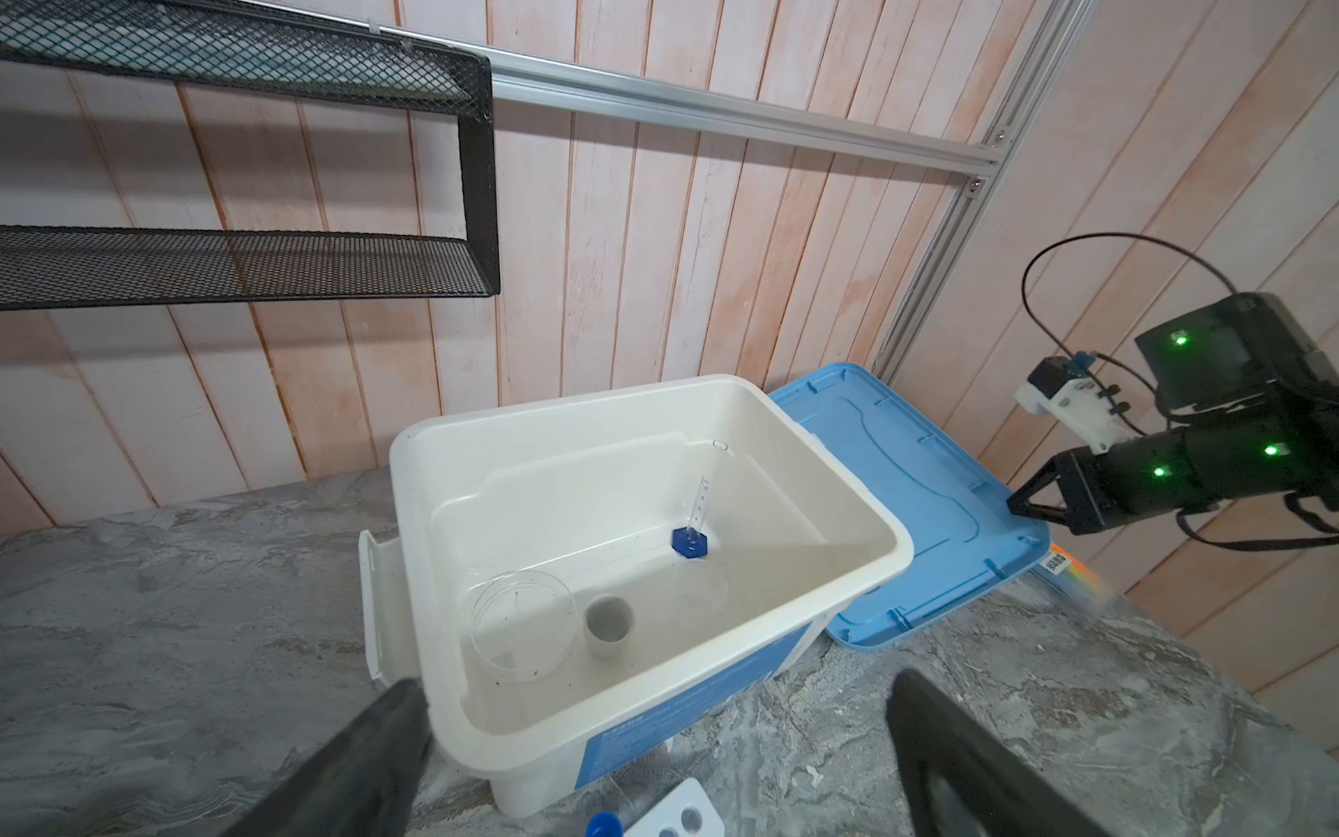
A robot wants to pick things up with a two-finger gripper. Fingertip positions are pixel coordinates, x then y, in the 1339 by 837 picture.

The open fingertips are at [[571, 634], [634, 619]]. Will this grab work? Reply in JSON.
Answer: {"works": false, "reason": "blocked"}

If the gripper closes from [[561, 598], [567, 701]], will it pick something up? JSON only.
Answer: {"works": false, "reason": "slips"}

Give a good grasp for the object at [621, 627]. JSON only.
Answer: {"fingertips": [[591, 593], [609, 692]]}

